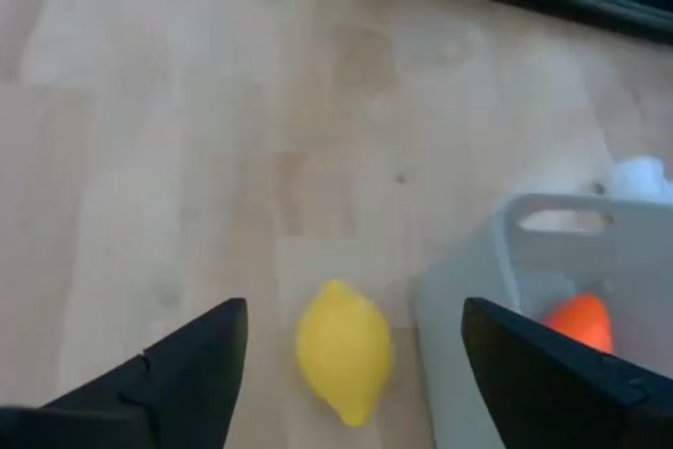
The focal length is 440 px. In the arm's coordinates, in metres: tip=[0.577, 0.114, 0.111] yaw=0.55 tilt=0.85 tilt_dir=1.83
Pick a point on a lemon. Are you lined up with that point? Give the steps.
Lemon: at (343, 351)
Spot straight below the gripper: (273, 384)
Gap right in the image ≈ 0.020 m
Gap up in the image ≈ 0.009 m
Image right, in the arm's axes = (cos(yaw), sin(yaw)) = (cos(0.55), sin(0.55)) = (0.853, 0.523)
Image up, in the arm's axes = (-sin(yaw), cos(yaw)) = (-0.523, 0.853)
Move = gap right × image right + gap up × image up = 0.020 × (0.853, 0.523) + 0.009 × (-0.523, 0.853) = (0.012, 0.018) m
Goal = tip + move = (0.577, 0.114) + (0.012, 0.018) = (0.589, 0.132) m
Distance to move = √(0.012² + 0.018²) = 0.022 m
Lined up (within 0.02 m)? 0.022 ≥ 0.02, so no
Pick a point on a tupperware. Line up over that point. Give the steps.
Tupperware: at (638, 255)
Spot straight below the gripper: (273, 384)
Gap right in the image ≈ 0.192 m
Gap up in the image ≈ 0.069 m
Image right, in the arm's axes = (cos(yaw), sin(yaw)) = (cos(0.55), sin(0.55)) = (0.853, 0.523)
Image up, in the arm's axes = (-sin(yaw), cos(yaw)) = (-0.523, 0.853)
Move = gap right × image right + gap up × image up = 0.192 × (0.853, 0.523) + 0.069 × (-0.523, 0.853) = (0.128, 0.159) m
Goal = tip + move = (0.577, 0.114) + (0.128, 0.159) = (0.705, 0.273) m
Distance to move = √(0.128² + 0.159²) = 0.204 m
Lined up to begin with (within 0.02 m)? 0.204 ≥ 0.02, so no
